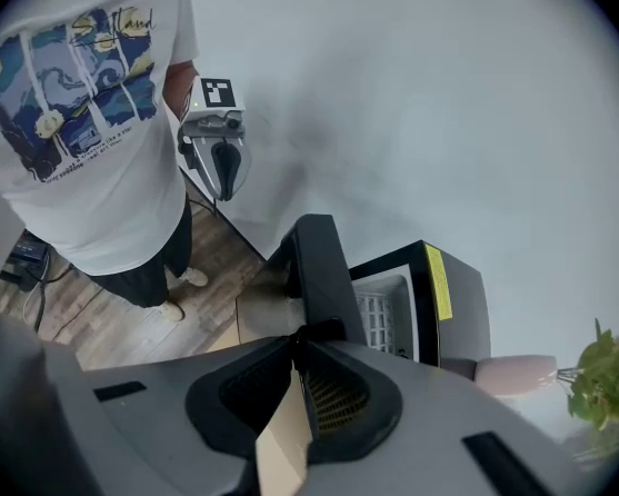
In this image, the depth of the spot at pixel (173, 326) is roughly 86 cm.
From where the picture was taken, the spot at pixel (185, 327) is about 89 cm away.
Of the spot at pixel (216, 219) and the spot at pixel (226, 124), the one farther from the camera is the spot at pixel (216, 219).
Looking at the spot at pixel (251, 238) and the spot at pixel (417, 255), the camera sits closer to the spot at pixel (417, 255).
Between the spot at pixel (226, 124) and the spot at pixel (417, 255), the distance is 32 cm.
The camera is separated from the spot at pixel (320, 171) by 57 cm.
